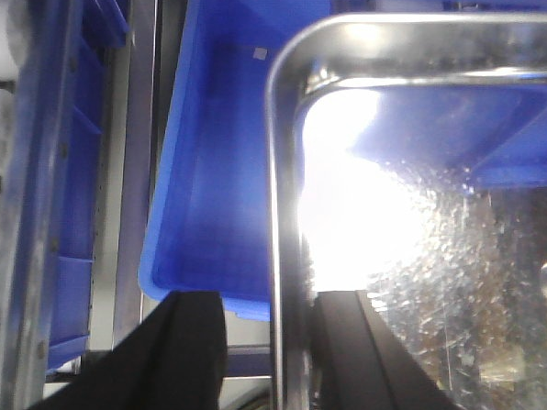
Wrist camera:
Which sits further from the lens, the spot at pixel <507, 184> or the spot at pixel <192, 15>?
spot at pixel <192, 15>
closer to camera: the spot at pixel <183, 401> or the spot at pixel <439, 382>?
spot at pixel <183, 401>
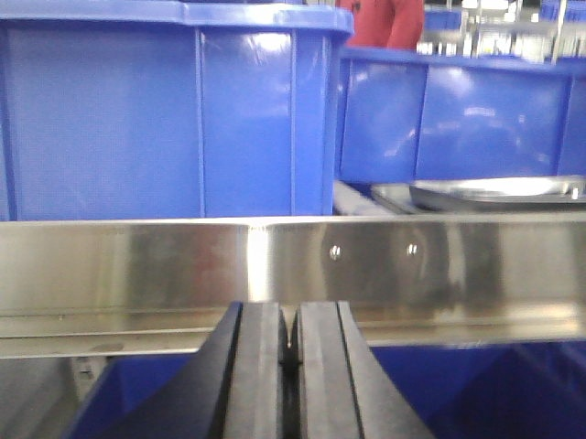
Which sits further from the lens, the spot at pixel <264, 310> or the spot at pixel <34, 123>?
spot at pixel <34, 123>
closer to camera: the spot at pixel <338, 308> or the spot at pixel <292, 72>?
spot at pixel <338, 308>
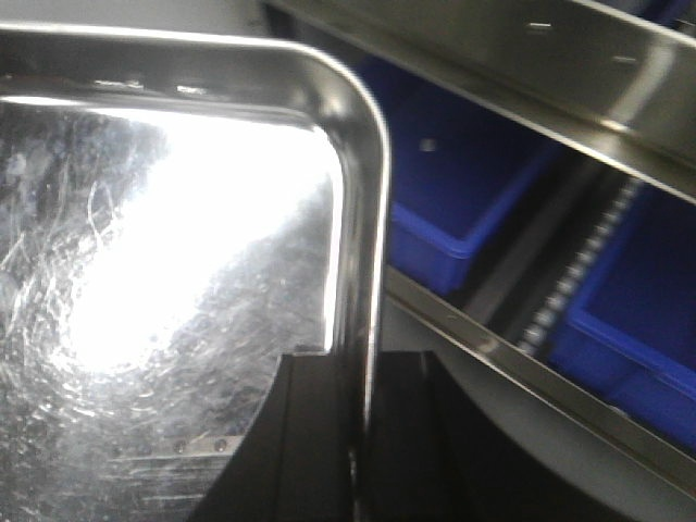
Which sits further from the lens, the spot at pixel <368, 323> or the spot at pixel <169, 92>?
spot at pixel <169, 92>
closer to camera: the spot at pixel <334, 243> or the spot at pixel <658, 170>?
spot at pixel <334, 243>
